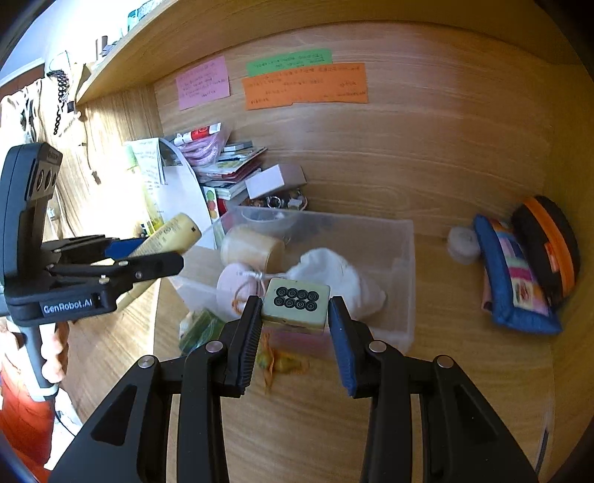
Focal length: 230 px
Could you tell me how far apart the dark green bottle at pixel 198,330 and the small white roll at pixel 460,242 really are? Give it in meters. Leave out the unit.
0.365

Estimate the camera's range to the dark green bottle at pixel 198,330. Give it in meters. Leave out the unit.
0.200

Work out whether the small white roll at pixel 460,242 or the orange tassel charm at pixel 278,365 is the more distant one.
small white roll

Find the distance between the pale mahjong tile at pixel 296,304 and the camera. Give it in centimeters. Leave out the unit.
11.3

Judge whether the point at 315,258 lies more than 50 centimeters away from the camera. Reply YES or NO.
NO.

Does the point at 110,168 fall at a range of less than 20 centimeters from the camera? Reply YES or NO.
NO.

